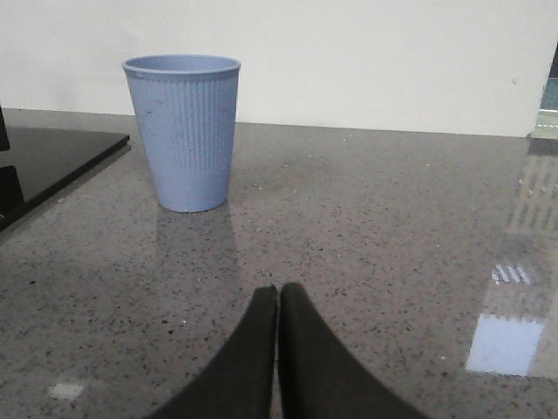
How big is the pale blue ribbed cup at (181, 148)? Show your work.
True span ≈ 11.9 cm
Edge pixels: (181, 55), (181, 211)
Span in pixels = 211 - 55 = 156 px
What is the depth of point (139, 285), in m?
0.248
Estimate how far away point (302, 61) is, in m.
0.525
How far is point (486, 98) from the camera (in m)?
0.522
